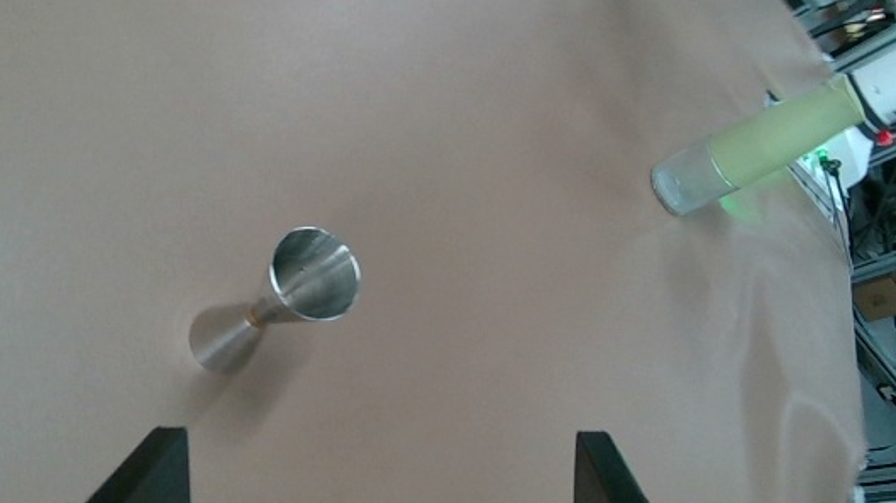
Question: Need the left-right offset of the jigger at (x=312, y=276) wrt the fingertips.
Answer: Something like 0.046 m left.

